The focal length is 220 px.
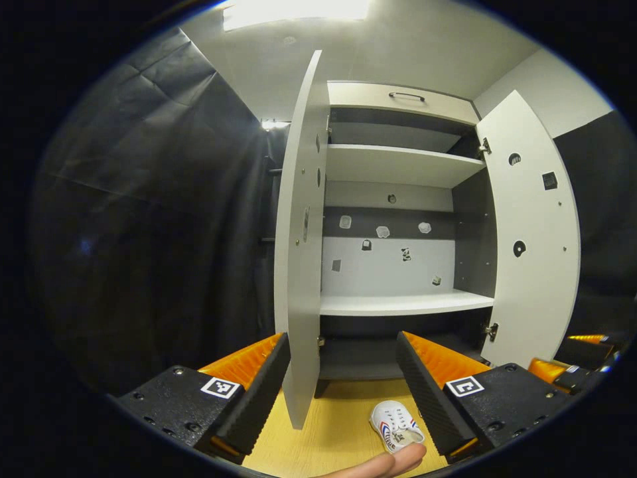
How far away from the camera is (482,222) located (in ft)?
1.583

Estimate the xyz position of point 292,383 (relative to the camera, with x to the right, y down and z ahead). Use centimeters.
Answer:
(-3.6, 18.6, 18.9)

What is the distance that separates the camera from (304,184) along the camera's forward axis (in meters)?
0.265

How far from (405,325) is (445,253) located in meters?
0.330

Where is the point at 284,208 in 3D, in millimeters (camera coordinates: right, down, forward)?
(-35, -35, 213)

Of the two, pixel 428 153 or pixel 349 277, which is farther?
pixel 349 277

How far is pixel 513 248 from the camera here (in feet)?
1.104

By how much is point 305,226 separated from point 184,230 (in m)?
0.525

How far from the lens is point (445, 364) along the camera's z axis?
8.4 cm

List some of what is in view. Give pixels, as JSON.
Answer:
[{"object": "white sneaker", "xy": [396, 427]}]

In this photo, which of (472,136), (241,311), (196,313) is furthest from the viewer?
(241,311)

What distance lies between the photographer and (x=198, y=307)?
2.133ft

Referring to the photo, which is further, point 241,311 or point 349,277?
point 241,311

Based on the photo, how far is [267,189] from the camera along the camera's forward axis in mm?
1063

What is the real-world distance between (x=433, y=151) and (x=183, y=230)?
0.967 meters

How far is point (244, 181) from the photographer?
98.8 centimetres

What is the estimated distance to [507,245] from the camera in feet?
1.187
